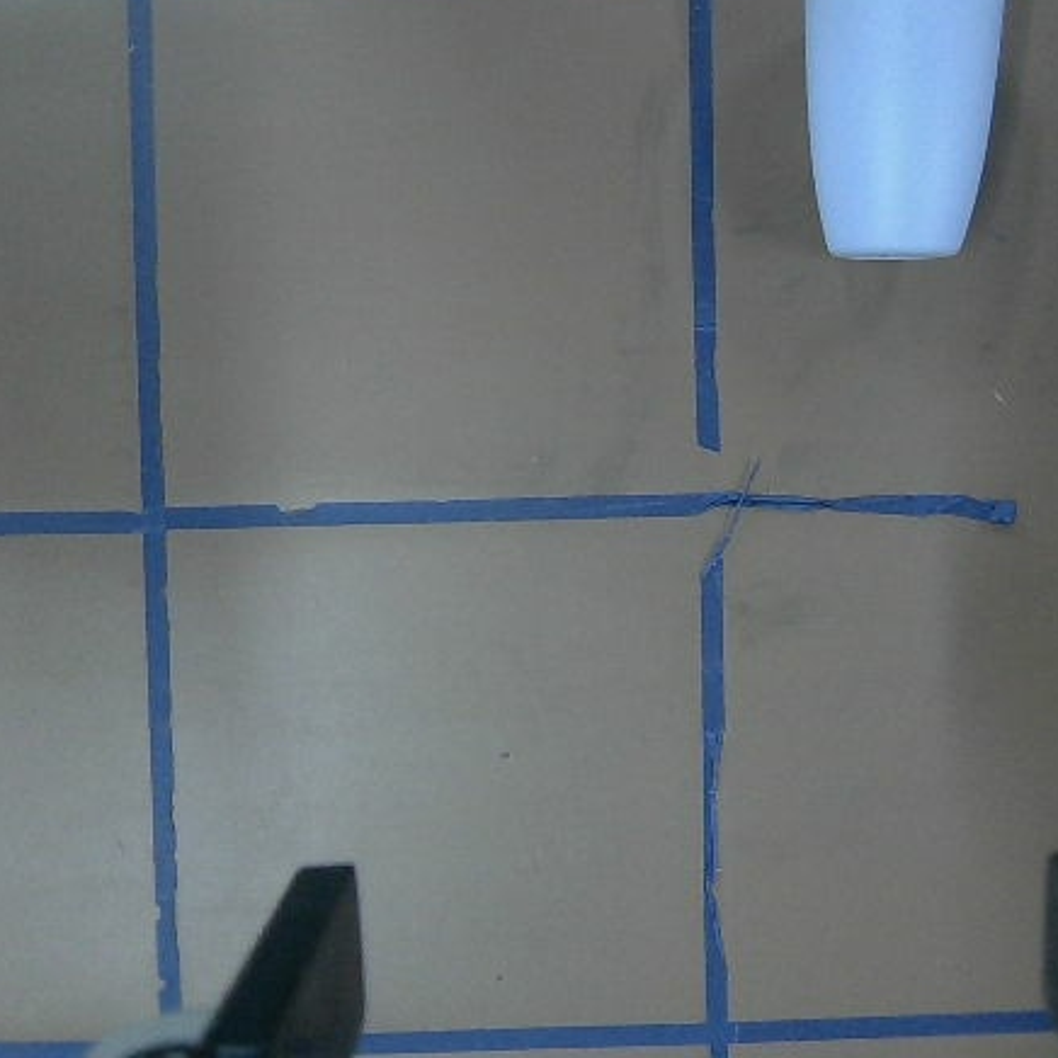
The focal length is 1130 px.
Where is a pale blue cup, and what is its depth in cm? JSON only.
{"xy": [901, 27], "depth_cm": 43.0}
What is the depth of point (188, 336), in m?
0.495
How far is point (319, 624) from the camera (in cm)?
50.1
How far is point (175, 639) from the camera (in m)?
0.500
